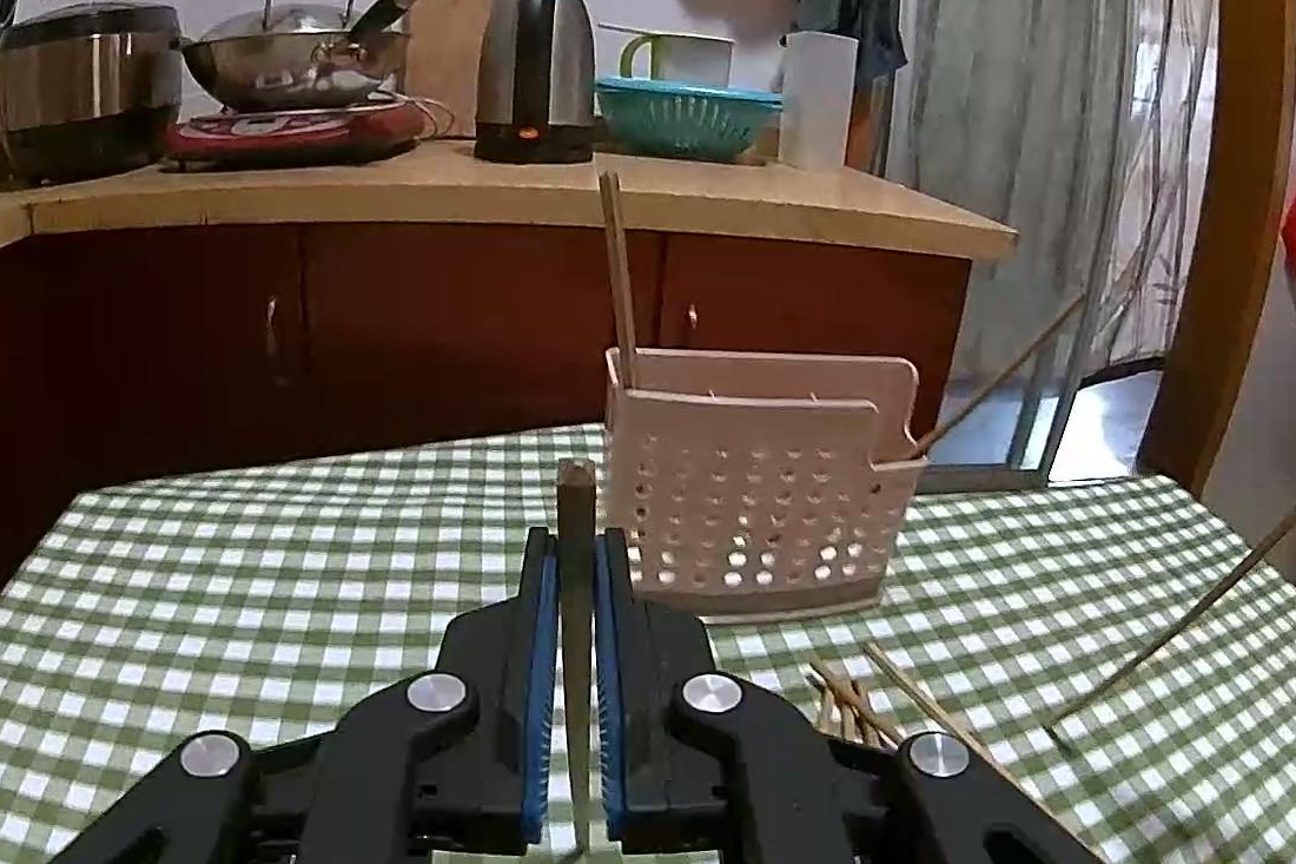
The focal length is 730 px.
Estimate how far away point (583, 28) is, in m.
0.81
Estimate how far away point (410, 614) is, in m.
0.40
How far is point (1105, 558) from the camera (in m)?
0.45
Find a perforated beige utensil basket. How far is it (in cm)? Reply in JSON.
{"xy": [764, 476], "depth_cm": 36.5}
